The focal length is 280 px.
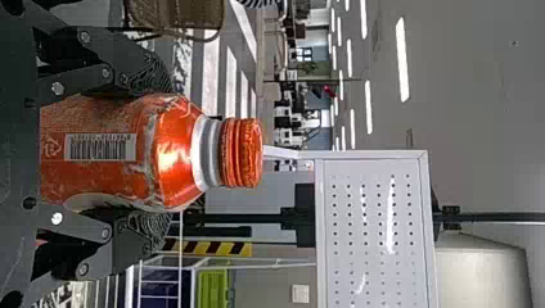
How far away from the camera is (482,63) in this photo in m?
2.410

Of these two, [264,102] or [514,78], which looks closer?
[514,78]

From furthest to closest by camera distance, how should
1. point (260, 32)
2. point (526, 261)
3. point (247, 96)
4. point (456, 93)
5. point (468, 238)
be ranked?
point (260, 32) → point (247, 96) → point (456, 93) → point (468, 238) → point (526, 261)

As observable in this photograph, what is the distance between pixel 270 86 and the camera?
7.785m

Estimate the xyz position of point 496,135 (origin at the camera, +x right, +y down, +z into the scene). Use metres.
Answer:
(1.789, -0.140, 2.199)

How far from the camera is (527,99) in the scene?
1.928 metres

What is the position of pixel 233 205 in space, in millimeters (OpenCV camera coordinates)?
(-293, 397, 2078)

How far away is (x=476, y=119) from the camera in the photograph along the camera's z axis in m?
2.465

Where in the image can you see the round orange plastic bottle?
(174, 152)

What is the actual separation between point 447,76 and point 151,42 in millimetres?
2955

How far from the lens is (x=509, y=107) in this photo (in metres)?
2.082

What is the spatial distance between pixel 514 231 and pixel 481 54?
4.948 ft

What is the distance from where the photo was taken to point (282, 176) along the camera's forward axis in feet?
6.694

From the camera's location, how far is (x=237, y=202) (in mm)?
2074

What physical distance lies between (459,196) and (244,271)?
7.018 ft

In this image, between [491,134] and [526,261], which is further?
[491,134]

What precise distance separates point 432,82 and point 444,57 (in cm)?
32.9

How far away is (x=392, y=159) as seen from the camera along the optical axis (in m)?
0.476
